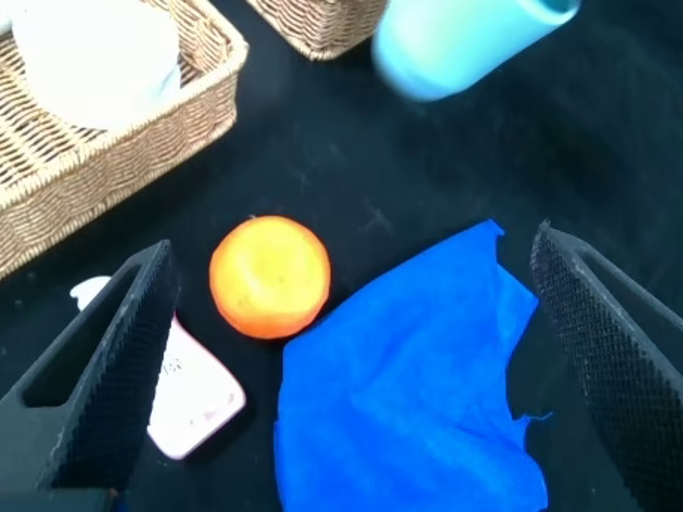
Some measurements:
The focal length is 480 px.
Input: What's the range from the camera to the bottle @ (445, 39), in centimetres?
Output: Estimated at 26.8 centimetres.
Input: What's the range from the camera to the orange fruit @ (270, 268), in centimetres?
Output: Estimated at 27.6 centimetres.
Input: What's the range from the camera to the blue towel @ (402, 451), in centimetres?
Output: Estimated at 27.2 centimetres.
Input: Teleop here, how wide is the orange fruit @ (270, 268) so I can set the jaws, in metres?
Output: Roughly 0.070 metres.
